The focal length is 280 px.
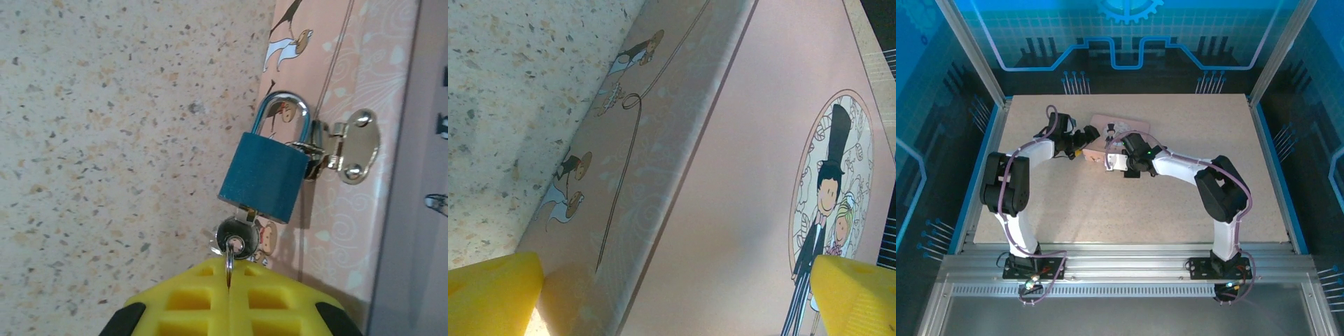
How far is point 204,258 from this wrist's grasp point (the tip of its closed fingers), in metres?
0.052

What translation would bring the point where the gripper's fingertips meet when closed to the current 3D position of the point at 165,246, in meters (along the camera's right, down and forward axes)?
(-0.031, 0.002, 0.040)

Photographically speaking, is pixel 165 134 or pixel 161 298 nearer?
pixel 161 298

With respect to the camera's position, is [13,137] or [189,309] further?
[13,137]

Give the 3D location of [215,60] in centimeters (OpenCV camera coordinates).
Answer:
(-0.5, -5.8, 14.3)

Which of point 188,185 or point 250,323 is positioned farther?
point 188,185

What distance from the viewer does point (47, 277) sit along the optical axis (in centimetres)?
11.3

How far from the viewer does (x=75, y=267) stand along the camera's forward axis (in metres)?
0.118

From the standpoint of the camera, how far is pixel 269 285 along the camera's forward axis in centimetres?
7.2

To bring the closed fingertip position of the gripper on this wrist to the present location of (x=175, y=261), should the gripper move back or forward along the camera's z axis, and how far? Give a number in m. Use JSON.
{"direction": "forward", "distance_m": 0.043}

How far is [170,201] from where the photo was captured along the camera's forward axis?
0.134m

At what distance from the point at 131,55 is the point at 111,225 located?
7.8 centimetres

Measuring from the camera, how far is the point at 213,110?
14.3cm

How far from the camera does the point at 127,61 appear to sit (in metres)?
0.125

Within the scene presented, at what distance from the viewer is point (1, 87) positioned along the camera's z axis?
106mm

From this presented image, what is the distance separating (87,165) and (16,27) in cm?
6.0

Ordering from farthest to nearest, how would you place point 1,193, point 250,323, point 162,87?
point 162,87 → point 1,193 → point 250,323

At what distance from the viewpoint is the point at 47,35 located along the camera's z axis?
112 millimetres

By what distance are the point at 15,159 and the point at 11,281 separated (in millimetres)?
49

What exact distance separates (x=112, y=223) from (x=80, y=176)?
0.025 meters

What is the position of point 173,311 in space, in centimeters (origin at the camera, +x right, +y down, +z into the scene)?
(-1.2, 3.1, 6.1)

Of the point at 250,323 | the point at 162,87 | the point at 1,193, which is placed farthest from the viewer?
the point at 162,87

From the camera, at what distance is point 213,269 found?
3.23 inches

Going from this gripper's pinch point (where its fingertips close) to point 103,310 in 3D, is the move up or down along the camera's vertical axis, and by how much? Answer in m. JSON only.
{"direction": "down", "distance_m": 0.028}

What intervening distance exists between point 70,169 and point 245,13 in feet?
0.394

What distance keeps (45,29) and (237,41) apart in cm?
8.9

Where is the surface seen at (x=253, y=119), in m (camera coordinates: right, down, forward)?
(0.016, -0.029, 0.153)
